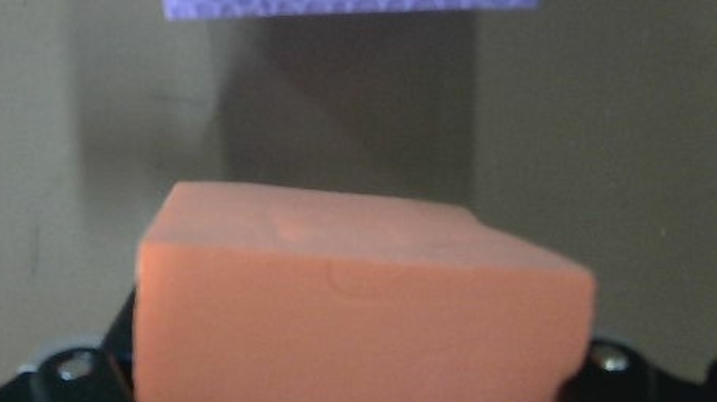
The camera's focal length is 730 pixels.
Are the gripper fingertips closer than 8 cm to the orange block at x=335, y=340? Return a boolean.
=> True
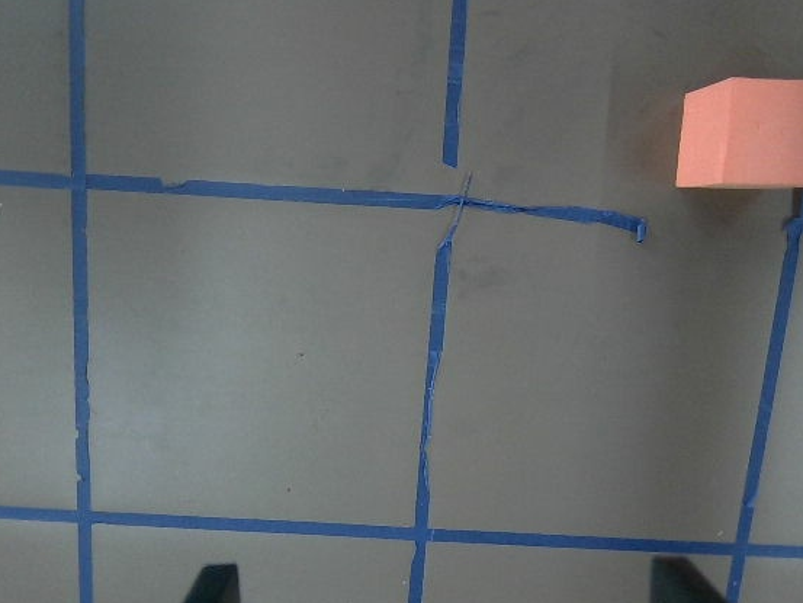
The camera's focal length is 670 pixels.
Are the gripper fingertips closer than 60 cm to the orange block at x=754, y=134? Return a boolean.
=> True
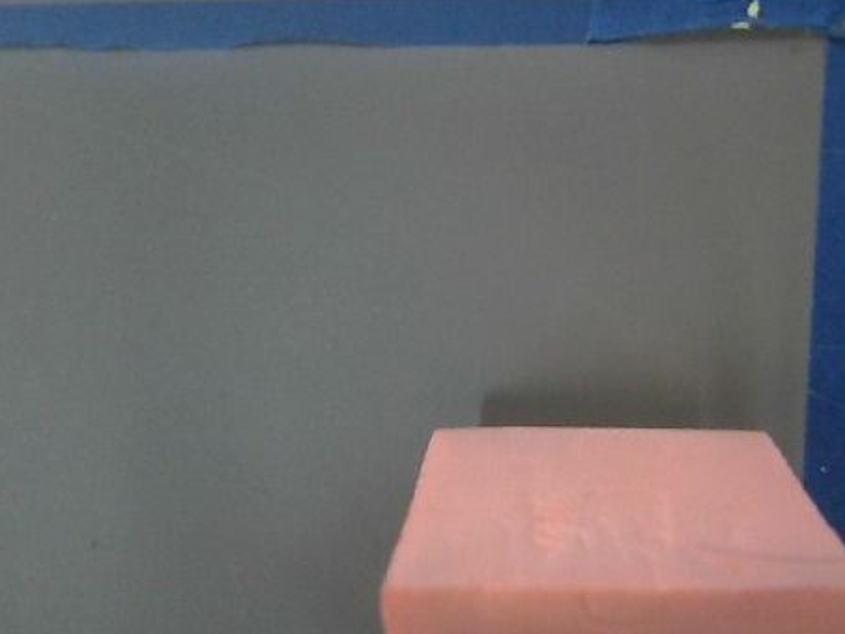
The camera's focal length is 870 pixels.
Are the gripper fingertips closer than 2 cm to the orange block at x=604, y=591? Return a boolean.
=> False
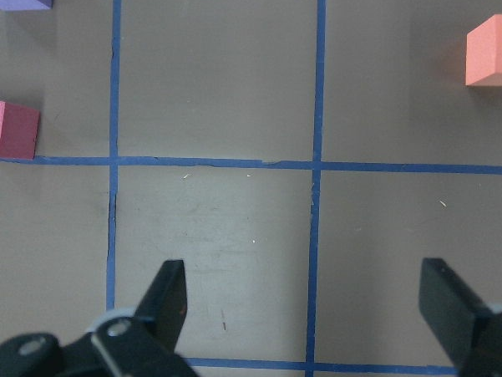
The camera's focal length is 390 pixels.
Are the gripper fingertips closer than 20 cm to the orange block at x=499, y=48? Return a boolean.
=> False
